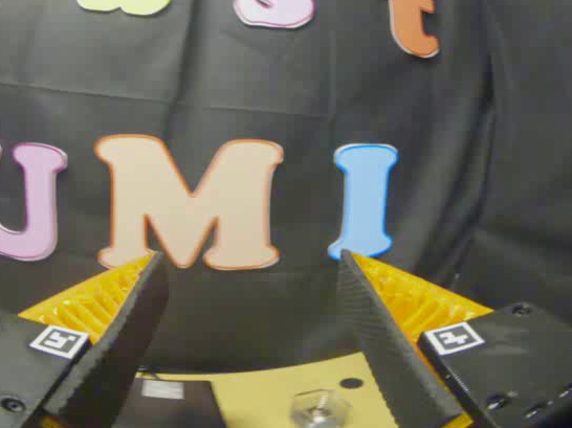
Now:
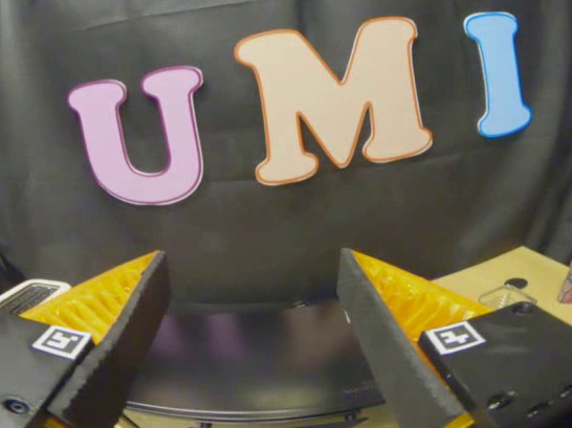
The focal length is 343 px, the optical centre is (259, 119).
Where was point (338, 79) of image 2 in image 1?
[190, 191]
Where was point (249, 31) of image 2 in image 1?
[115, 129]
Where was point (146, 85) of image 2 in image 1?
[16, 153]
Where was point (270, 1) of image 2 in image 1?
[144, 102]
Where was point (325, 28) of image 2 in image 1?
[189, 140]
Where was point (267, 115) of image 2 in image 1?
[116, 211]
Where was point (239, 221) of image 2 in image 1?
hidden
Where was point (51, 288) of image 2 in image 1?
out of view
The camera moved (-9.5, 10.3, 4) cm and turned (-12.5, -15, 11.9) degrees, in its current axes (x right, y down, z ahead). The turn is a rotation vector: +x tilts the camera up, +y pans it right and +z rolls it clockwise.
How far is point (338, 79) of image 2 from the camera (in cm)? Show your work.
Same point in image 1: (190, 191)
Lens distortion: too large to triangulate
Depth: about 61.5 cm
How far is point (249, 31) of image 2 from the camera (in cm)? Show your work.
Same point in image 1: (115, 129)
Lens distortion: too large to triangulate
Depth: about 62.3 cm
